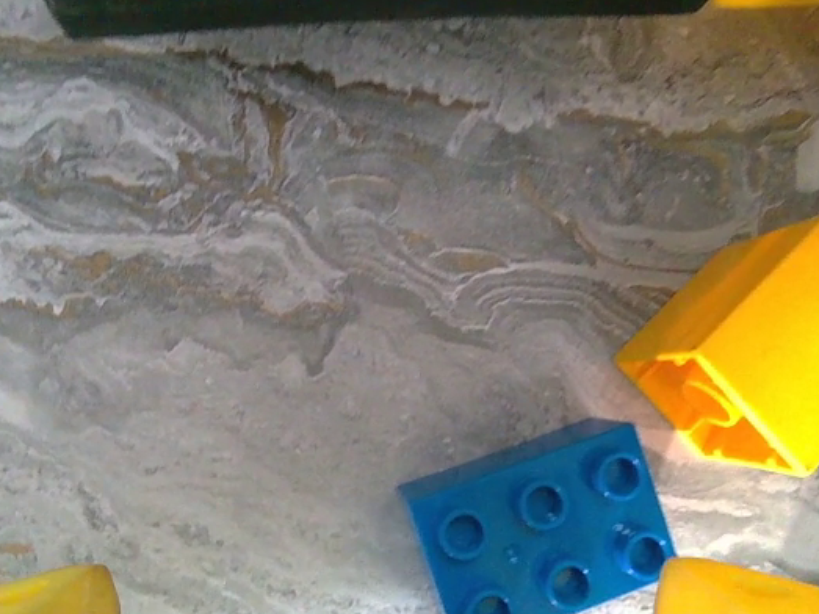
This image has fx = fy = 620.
Query: fingertips to the left of the yellow brick seen at 766,350? Write 1 for yes and 0 for no.
Result: 1
Query: Where the blue six-stud brick seen at 539,534 is the reference, is the yellow brick seen at 766,350 right or left of it in the photo?
Result: right
Query: is the blue six-stud brick seen at 539,534 down or up from the yellow brick seen at 766,350 in the photo? one word answer
Result: down
